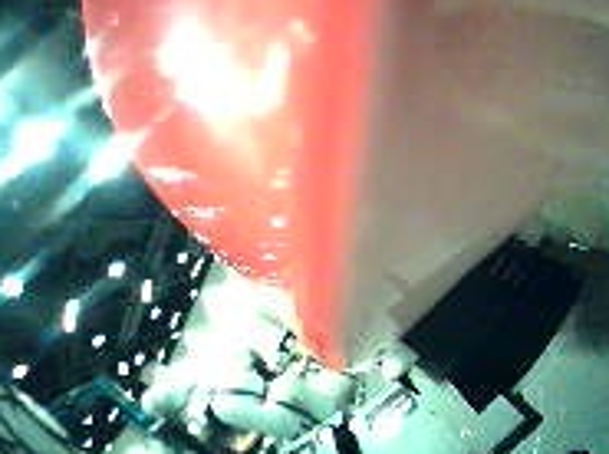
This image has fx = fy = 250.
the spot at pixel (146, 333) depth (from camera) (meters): 5.05
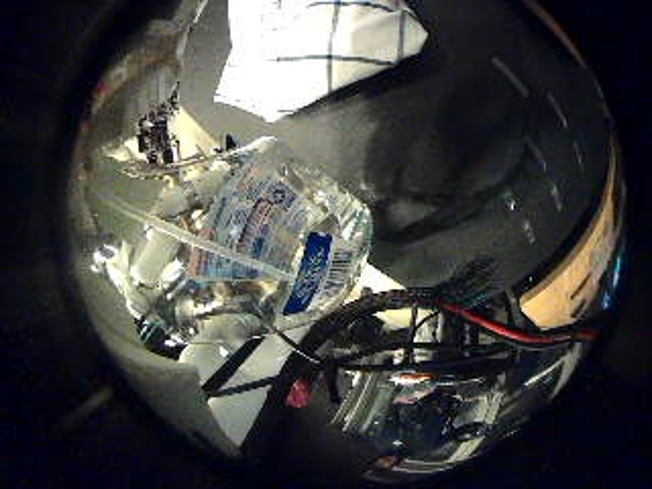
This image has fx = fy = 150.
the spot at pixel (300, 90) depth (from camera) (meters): 0.12
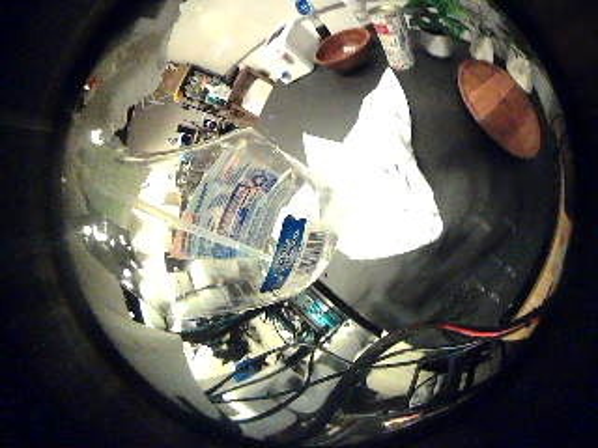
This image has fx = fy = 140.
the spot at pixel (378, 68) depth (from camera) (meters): 0.31
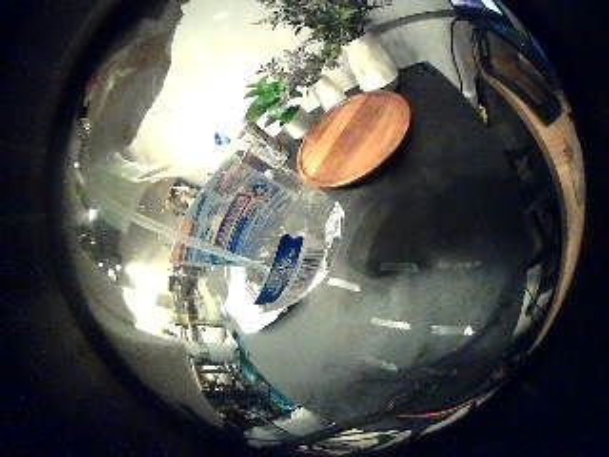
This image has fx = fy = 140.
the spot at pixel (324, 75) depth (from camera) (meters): 0.30
